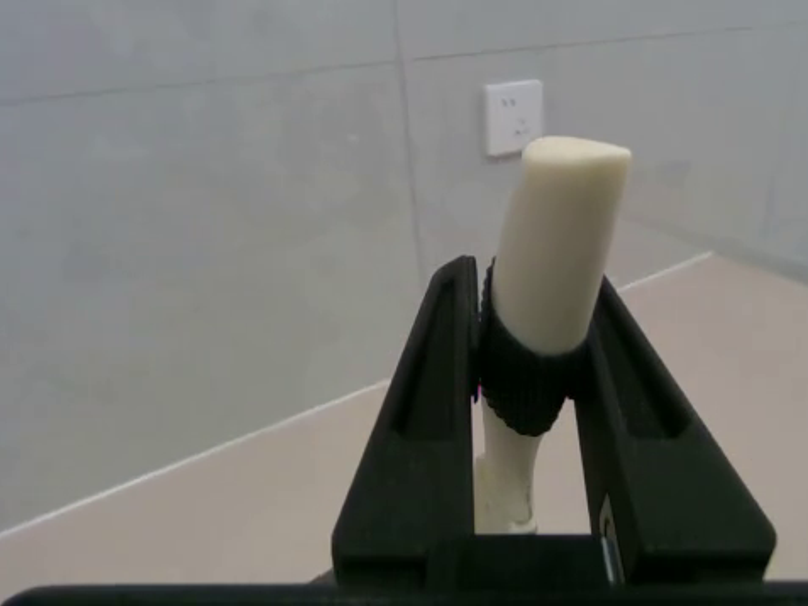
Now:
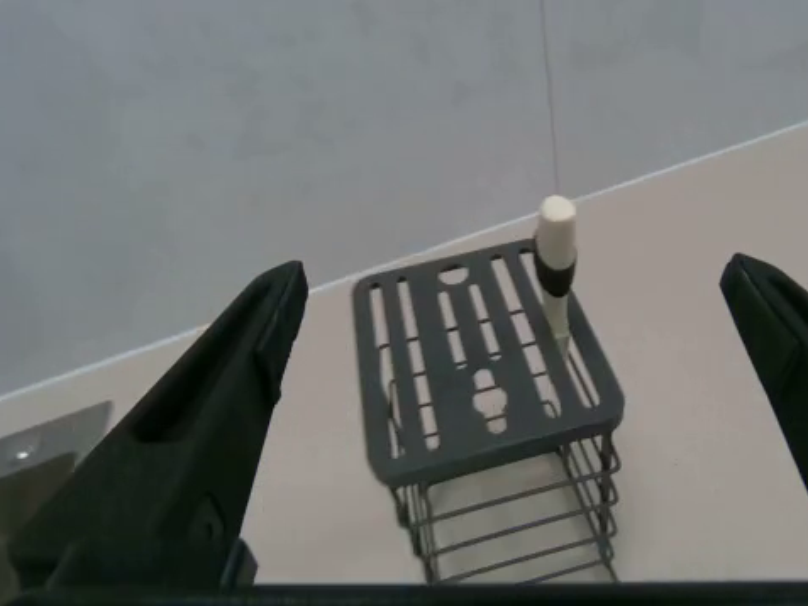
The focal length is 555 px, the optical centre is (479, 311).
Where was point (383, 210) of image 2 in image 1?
[231, 373]
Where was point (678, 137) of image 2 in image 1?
hidden
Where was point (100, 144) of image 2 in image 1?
out of view
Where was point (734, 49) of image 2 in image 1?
hidden
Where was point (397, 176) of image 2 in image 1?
[247, 337]
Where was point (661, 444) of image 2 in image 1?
out of view
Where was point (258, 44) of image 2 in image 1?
[75, 205]
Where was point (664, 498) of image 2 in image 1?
out of view
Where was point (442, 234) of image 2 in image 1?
[301, 392]
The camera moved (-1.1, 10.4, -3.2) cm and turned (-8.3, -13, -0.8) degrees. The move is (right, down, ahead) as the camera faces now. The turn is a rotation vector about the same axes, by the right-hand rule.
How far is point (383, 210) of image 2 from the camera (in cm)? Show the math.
Match in image 1: (231, 373)
Lens distortion: small
Without the rotation = (231, 373) rotated by (8.3, 13, 0.8) degrees = (371, 288)
Disparity in y = 288 - 210 = 78 px
Pixels from centre = 288 - 311 = -23 px
Depth = (focal length * move down - pixels from centre * move ahead) / disparity = (555 * 10.4 - (-23) * (-3.2)) / 78 = (5772 - 73.6) / 78 = 5698.4 / 78 = 73.1 cm
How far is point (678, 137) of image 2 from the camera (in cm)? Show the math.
Match in image 1: hidden, so can't triangulate
Depth ~ 80.3 cm
